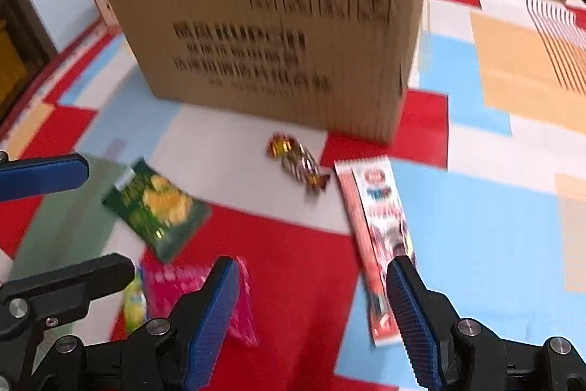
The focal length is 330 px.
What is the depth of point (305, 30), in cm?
18.3
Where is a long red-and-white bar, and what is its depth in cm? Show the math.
Location: (378, 234)
Opposite edges: (359, 254), (411, 243)
Size in the image = sqrt((411 - 359)**2 + (254 - 243)**2) = 53 px
Real size ~ 3.3 cm
Distance from the camera = focal length * real size / size in the image = 330 * 3.3 / 53 = 20.5 cm
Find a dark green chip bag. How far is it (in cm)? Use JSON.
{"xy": [155, 209], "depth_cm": 22.3}
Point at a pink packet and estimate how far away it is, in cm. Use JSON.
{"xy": [179, 282], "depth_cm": 17.2}
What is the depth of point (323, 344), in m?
0.177
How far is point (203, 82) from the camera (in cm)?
25.5
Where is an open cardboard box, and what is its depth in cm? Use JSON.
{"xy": [287, 18], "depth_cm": 17.9}
